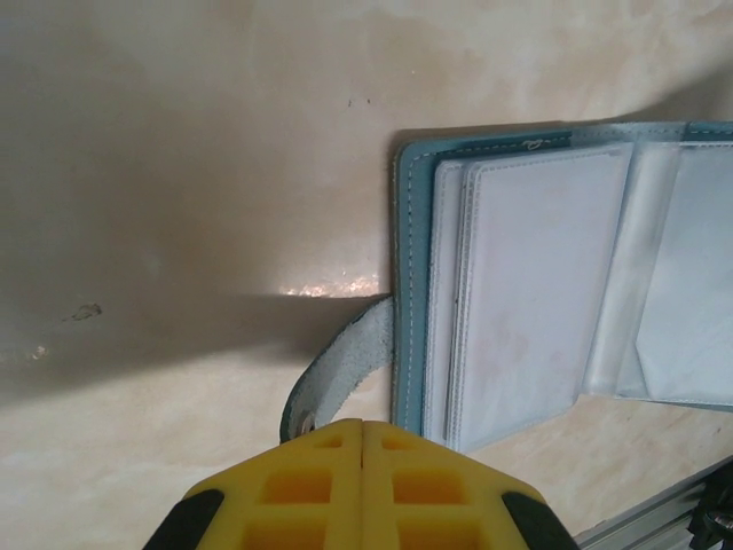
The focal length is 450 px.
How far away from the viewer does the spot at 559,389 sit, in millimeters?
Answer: 159 millimeters
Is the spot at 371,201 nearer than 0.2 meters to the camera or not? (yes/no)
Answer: Yes
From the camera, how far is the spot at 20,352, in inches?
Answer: 3.6 inches
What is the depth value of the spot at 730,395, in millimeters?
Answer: 163 millimeters
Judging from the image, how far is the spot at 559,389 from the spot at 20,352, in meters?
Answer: 0.158 meters
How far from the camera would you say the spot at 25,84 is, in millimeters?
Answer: 76 millimeters
